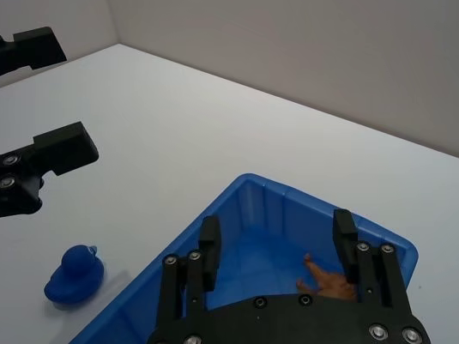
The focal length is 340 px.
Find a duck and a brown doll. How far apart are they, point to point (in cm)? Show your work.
Duck: pixel (74, 276), depth ≈ 31.3 cm
Brown doll: pixel (324, 280), depth ≈ 29.3 cm
Offset in the image plane ≈ 23.1 cm
Depth offset = 31.3 - 29.3 = 2.0 cm
Total distance = √(offset in the image plane² + depth offset²) = √(23.1² + 2.0²) = 23.2 cm
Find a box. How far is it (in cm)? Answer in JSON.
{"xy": [252, 184], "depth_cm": 34.1}
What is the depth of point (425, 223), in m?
0.376
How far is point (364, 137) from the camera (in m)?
0.500
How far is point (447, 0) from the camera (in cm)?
37.9
